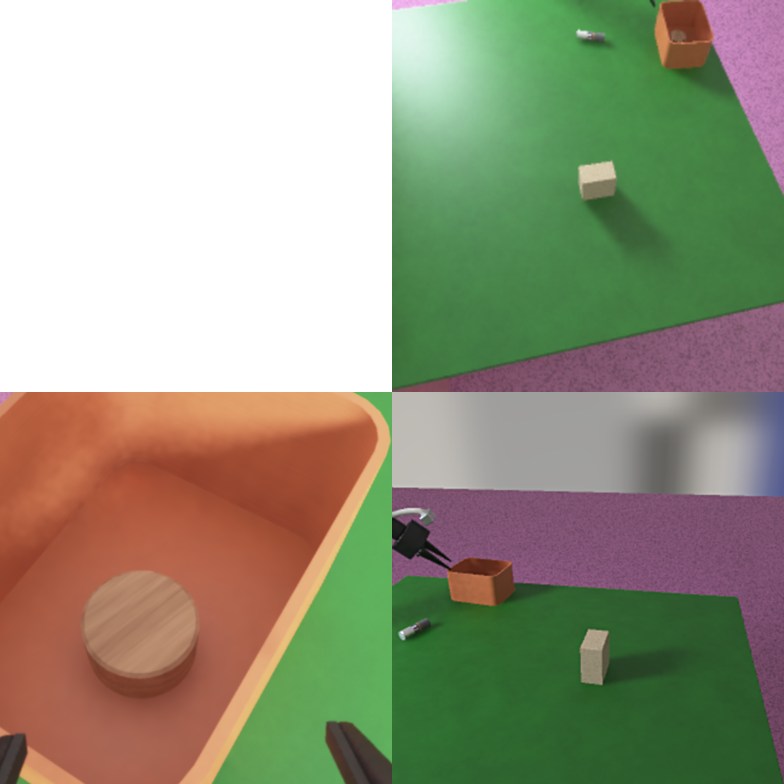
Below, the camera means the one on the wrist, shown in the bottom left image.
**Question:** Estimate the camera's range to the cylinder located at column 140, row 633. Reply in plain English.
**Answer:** The depth at the cylinder located at column 140, row 633 is 19.7cm.

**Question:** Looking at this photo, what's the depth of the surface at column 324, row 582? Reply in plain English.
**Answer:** The estimated depth of the surface at column 324, row 582 from the camera is 24.2cm.

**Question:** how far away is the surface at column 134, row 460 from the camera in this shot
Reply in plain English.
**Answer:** The surface at column 134, row 460 appears at a camera distance of 26.2cm.

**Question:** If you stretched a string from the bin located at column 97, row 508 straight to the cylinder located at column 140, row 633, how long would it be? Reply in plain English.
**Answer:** Straight-line distance, the bin located at column 97, row 508 to the cylinder located at column 140, row 633: 7.7cm.

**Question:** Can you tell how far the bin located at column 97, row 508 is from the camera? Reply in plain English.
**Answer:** Seen from the camera, the bin located at column 97, row 508 lies at a depth of 25.0cm.

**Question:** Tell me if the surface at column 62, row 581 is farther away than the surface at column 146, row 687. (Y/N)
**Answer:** Y

